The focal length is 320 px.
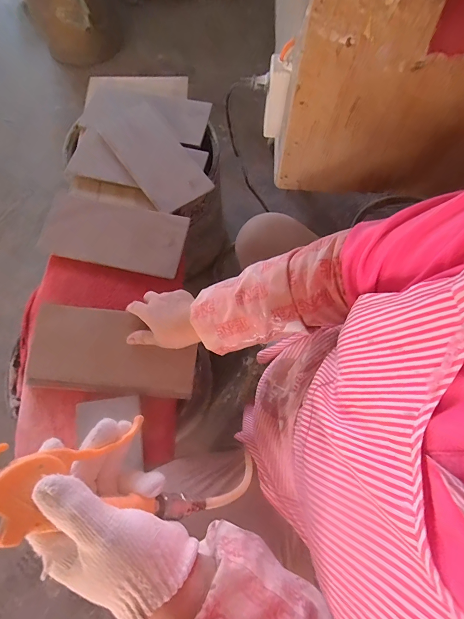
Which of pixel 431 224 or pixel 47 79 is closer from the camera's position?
pixel 431 224

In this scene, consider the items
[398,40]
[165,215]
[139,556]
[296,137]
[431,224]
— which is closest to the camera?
[139,556]

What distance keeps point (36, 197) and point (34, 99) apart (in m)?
0.484

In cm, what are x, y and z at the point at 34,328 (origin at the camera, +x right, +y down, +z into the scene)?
(-33.2, 3.2, 53.3)

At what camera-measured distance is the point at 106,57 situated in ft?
4.370

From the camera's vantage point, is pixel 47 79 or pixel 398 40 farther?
pixel 47 79

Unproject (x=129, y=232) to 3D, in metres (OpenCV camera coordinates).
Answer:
(-0.206, -0.155, 0.637)

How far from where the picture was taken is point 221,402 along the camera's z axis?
87.9 cm

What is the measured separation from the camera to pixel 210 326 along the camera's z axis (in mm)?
435

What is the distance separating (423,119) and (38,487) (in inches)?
26.15

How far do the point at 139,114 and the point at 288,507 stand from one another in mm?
781

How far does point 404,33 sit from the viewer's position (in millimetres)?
367

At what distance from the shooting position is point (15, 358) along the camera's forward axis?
1.871 feet

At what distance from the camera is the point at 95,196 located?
644 mm

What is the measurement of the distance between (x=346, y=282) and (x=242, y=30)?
166.3 centimetres

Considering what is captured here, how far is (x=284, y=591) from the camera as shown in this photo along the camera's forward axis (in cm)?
26.7

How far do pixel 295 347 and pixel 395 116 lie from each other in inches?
15.37

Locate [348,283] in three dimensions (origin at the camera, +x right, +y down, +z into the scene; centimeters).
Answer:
(12.5, -2.8, 34.1)

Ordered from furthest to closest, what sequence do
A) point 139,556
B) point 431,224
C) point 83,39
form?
point 83,39
point 431,224
point 139,556

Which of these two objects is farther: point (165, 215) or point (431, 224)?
point (165, 215)

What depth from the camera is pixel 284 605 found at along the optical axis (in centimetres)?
25.6

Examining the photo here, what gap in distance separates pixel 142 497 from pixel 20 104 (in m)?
1.639

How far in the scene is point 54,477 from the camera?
21.8cm
